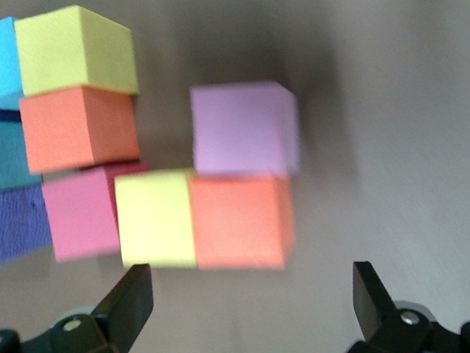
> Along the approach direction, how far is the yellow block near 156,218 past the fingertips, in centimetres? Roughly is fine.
about 8 centimetres
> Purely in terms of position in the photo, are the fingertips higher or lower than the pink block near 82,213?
lower
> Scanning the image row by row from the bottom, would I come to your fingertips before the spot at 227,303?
no
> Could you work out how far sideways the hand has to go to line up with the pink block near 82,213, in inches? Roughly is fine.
left by 5 inches
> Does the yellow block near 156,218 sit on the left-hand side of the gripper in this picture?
yes
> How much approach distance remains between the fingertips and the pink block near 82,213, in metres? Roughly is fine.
about 0.09 metres
